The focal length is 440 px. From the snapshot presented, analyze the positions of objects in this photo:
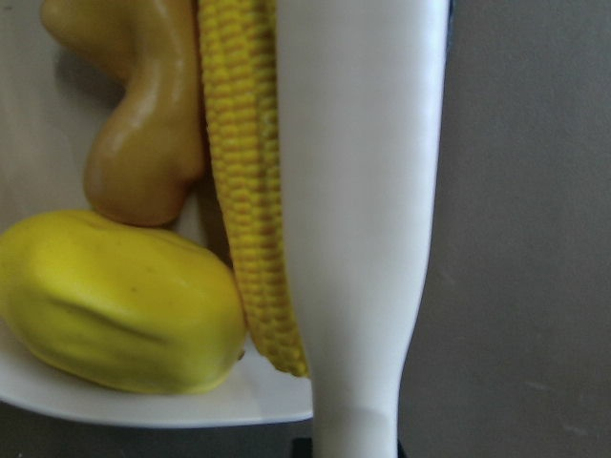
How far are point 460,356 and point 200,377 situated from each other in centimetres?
11.8

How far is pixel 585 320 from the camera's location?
0.196 m

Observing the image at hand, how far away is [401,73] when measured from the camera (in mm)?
92

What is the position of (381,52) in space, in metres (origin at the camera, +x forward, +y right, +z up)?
(0.091, 0.015, 0.036)

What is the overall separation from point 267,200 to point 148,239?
54mm

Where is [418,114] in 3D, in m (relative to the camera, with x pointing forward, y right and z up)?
(0.095, 0.024, 0.024)

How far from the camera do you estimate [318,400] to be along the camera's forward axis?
10.6cm

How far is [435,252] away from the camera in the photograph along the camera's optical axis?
0.189 m

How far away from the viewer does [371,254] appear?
9.6 cm

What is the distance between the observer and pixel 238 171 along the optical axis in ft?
0.429

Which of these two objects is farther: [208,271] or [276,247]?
[208,271]

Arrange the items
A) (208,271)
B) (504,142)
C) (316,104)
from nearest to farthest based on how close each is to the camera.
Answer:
1. (316,104)
2. (208,271)
3. (504,142)

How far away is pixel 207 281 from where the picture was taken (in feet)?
0.496

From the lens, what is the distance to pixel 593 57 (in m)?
0.166

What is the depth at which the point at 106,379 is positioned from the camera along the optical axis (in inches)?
6.10

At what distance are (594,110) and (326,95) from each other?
134 mm

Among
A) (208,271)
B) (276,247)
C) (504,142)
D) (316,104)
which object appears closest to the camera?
(316,104)

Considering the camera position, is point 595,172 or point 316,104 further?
point 595,172

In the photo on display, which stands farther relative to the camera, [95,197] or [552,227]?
[552,227]

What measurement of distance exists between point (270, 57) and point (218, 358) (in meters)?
0.100

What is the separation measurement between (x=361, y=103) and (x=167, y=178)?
3.57 inches

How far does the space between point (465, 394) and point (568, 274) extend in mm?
72

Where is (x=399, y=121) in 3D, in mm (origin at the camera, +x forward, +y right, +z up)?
(93, 20, 22)
